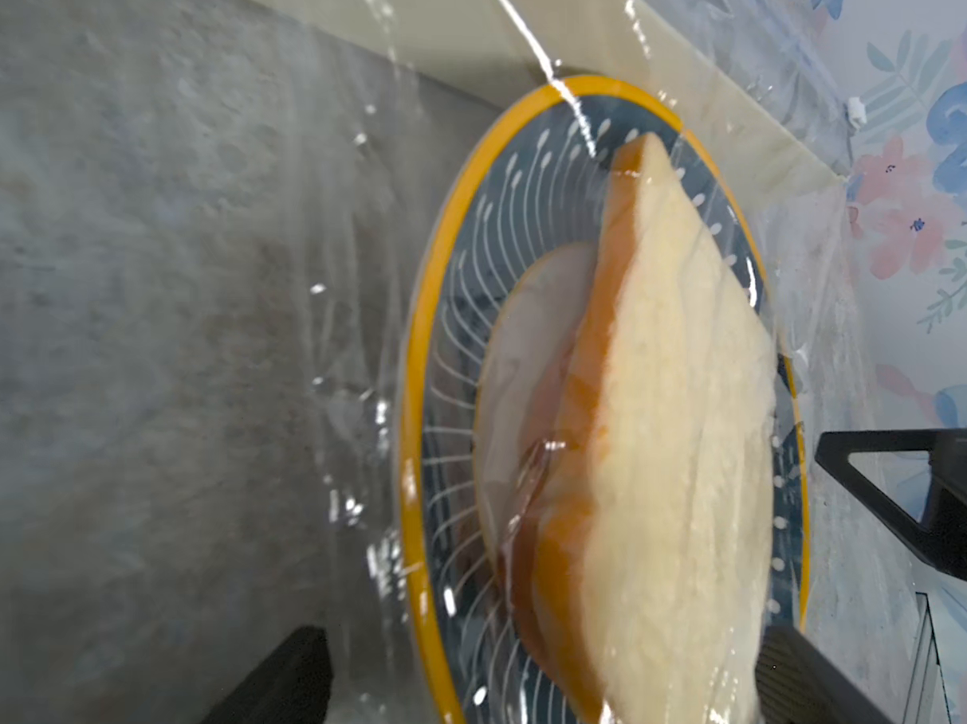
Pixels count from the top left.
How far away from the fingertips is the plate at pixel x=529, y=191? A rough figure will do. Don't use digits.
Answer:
Four inches.
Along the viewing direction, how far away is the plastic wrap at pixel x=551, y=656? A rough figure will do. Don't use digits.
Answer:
Four inches.
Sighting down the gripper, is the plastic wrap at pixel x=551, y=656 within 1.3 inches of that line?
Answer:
Yes.
